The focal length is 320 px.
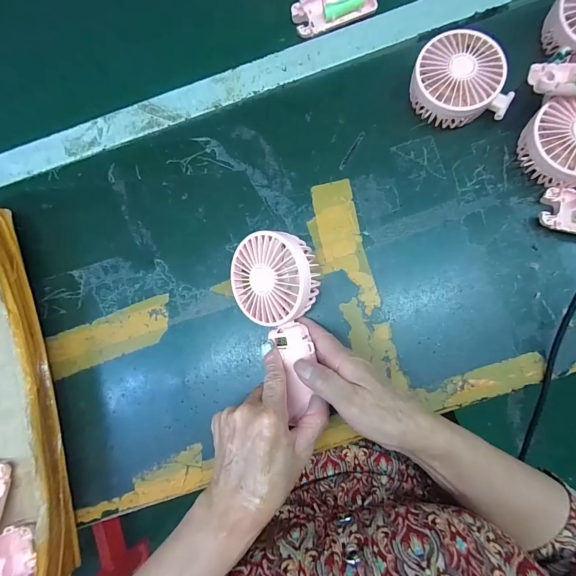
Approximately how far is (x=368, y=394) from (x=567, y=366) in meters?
0.227

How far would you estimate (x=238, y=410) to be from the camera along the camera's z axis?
0.243m

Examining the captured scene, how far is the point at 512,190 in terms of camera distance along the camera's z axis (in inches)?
13.00

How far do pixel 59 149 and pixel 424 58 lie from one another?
0.425 metres

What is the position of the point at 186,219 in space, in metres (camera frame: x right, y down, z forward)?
(-0.116, -0.079, 0.367)

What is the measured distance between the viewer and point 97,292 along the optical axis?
0.370m

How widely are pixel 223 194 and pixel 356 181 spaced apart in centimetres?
15.2

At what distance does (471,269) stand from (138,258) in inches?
14.42

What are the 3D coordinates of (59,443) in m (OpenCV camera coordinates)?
(-0.240, 0.165, 0.343)

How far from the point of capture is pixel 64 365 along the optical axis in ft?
1.188

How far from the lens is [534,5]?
1.123 ft

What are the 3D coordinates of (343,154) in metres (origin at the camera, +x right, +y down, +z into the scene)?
(0.063, -0.151, 0.356)

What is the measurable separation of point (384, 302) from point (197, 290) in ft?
0.671

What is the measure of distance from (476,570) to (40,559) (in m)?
0.362

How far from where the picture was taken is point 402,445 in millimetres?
227

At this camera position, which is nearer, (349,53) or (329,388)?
(329,388)

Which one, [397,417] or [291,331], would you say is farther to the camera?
[291,331]

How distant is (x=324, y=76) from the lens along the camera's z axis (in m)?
0.365

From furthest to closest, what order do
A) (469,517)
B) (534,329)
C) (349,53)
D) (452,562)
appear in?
(349,53)
(534,329)
(469,517)
(452,562)

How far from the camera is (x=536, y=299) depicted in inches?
12.29

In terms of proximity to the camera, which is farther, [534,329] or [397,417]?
[534,329]

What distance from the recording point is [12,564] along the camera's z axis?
330mm

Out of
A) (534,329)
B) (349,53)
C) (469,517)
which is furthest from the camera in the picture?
(349,53)
